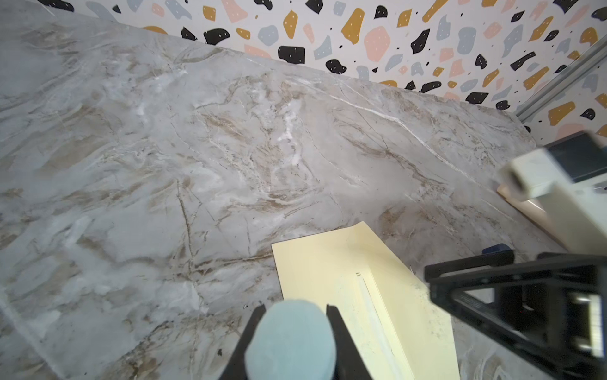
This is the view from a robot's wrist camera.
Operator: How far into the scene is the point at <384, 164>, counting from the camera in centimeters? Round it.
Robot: The depth of the point at <384, 164> is 35 centimeters.
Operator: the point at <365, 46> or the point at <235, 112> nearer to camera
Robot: Comparing the point at <365, 46> with the point at <235, 112>, the nearer to the camera is the point at <235, 112>.
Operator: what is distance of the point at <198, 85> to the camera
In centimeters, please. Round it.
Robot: The depth of the point at <198, 85> is 34 centimeters.
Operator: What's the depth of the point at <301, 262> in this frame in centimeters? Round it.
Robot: Measured from the camera, the point at <301, 262> is 24 centimeters away.
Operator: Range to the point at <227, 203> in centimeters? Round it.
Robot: The distance from the camera to the point at <227, 203> is 25 centimeters.
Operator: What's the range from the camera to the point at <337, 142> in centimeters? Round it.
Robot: The camera is separated from the point at <337, 142> by 35 centimeters.
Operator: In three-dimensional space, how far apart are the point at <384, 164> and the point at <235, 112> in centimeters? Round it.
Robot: The straight-line distance between the point at <384, 164> and the point at <235, 112> is 25 centimeters.
